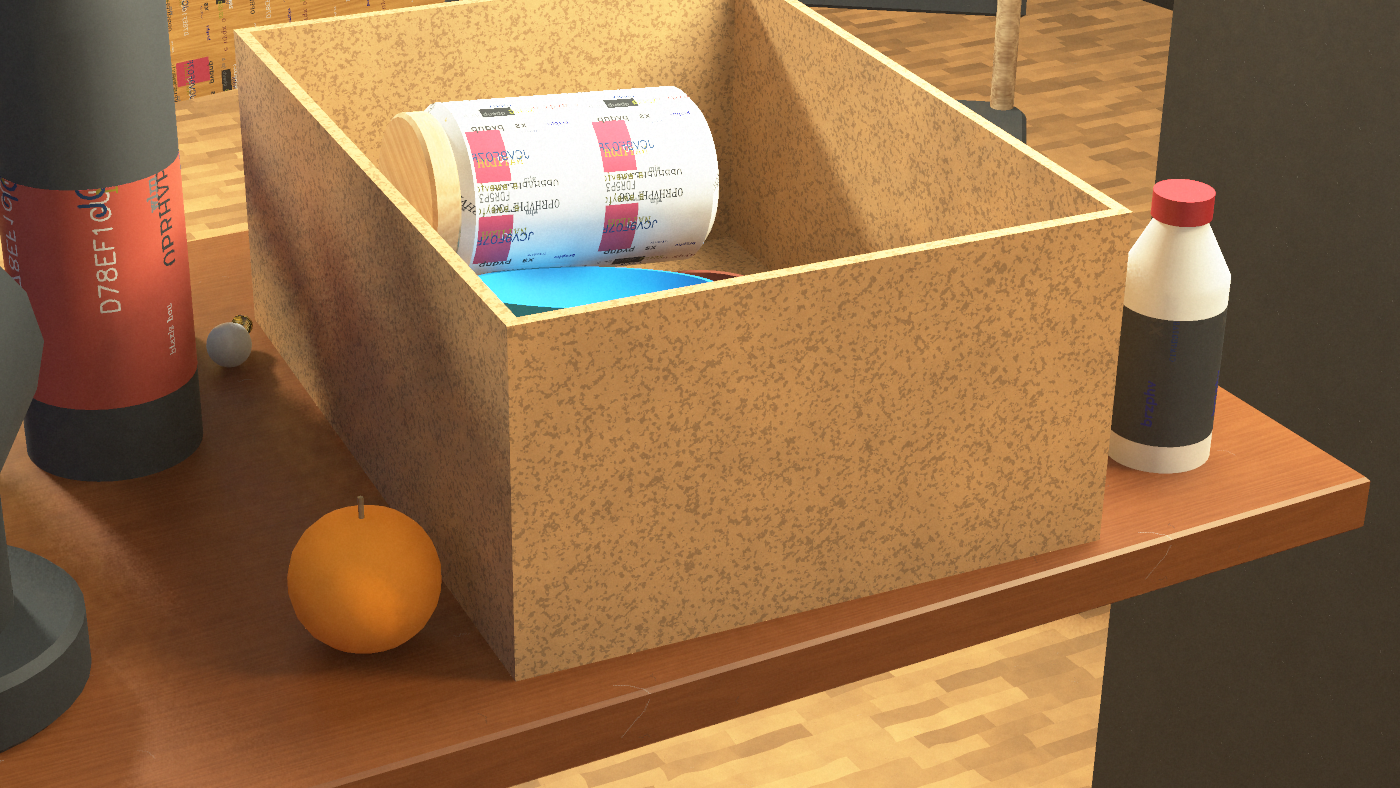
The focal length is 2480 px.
1. Depth-wise, which is further back, the bulb at pixel [230, 342] or point [433, 1]?
point [433, 1]
2. Let me know the depth of the jar at pixel [559, 177]. (in cm)
121
3. So how far away from us is the bottle at pixel [1171, 335] in this picture? (in cm)
121
4. Estimate the distance from the camera to point [369, 7]. (in cm)
441
